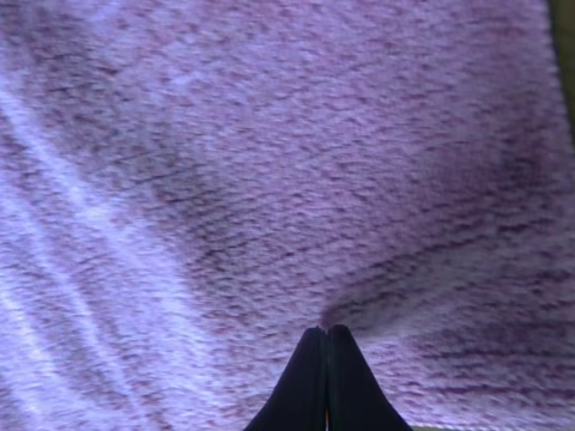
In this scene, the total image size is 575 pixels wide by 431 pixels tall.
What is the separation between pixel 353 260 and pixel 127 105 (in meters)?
0.072

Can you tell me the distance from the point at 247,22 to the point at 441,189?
59 mm

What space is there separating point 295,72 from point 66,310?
0.371 ft

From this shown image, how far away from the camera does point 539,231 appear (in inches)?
3.30

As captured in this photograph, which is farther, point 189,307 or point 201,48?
point 189,307

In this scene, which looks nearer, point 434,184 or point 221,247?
point 434,184

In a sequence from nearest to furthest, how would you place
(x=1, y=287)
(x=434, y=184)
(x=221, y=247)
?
(x=434, y=184) → (x=221, y=247) → (x=1, y=287)

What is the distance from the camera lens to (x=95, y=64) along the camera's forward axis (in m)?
0.106

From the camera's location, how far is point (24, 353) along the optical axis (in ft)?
0.506

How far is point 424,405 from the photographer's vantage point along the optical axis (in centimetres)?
10.3

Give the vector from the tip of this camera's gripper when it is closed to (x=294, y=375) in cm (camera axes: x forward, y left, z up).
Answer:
(-2.6, 0.7, 0.6)

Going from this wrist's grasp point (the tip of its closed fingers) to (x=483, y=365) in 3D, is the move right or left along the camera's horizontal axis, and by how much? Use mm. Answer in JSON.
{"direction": "right", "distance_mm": 42}

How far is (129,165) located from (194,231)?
0.025 meters

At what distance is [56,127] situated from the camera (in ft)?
0.368

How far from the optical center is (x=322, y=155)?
3.69 inches

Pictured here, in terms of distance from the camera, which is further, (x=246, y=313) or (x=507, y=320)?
(x=246, y=313)

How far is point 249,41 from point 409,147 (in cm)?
4.4

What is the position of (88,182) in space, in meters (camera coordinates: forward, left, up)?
(0.114, 0.056, 0.009)

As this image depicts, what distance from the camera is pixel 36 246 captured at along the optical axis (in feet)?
0.439

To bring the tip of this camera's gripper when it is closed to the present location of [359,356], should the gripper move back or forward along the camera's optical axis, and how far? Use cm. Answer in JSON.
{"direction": "back", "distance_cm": 1.9}

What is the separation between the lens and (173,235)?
11.1cm

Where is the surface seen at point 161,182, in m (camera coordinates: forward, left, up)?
(0.109, 0.034, 0.009)

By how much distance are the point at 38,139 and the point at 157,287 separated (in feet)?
0.178

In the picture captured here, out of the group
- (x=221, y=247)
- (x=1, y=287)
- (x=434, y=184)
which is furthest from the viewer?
(x=1, y=287)

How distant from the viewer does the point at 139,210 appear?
0.366ft

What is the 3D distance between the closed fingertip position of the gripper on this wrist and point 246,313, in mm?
27

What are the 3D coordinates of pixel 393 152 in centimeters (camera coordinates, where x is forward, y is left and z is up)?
(8.9, -2.5, 1.5)
